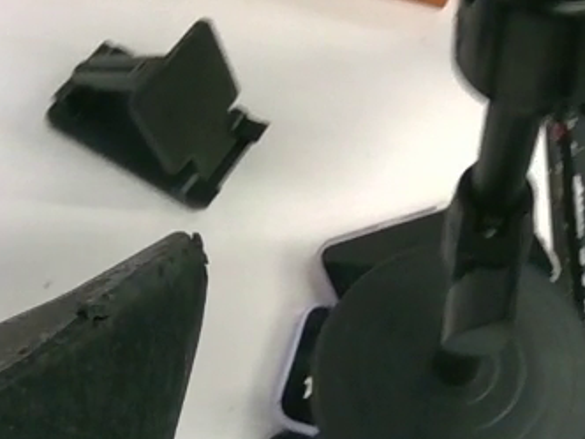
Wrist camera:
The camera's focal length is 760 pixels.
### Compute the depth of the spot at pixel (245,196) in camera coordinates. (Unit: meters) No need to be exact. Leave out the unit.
0.50

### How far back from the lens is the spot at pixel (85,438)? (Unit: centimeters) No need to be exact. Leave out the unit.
11

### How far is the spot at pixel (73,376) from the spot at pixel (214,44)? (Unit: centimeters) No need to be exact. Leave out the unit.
36

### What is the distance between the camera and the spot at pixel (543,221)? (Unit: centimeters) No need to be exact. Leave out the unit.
51

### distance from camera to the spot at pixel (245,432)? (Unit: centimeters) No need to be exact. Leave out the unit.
45

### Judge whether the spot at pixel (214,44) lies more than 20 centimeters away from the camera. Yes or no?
yes

